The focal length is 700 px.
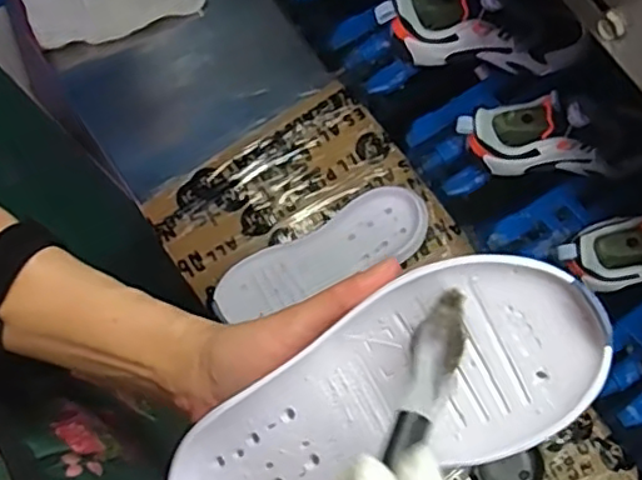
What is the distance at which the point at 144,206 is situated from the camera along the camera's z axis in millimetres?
696

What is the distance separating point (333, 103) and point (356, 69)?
0.245 ft

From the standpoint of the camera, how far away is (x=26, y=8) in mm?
709

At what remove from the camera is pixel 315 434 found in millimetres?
320

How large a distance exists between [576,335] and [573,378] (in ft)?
0.06

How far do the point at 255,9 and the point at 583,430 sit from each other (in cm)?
54.1

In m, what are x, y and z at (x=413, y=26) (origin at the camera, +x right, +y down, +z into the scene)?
(0.091, -0.208, 0.696)

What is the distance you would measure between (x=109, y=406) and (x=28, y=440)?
72mm

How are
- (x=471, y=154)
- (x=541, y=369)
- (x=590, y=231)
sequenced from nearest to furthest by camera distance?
(x=541, y=369), (x=590, y=231), (x=471, y=154)

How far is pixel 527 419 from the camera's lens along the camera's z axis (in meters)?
0.28

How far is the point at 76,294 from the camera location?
14.07 inches

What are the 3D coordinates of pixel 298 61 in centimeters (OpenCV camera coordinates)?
(-2.3, -18.3, 73.7)

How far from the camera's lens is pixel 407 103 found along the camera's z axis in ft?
3.34

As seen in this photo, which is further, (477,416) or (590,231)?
(590,231)

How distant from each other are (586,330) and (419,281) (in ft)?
0.24

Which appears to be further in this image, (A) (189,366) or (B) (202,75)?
(B) (202,75)

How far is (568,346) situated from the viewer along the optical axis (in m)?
0.27

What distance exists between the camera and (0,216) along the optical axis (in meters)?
0.37

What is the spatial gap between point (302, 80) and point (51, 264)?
0.42 metres

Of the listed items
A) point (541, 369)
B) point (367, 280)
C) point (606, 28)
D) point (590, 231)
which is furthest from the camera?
point (590, 231)

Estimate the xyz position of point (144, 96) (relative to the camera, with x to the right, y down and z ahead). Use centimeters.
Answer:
(-23.4, -18.9, 95.4)

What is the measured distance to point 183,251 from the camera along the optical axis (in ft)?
2.24
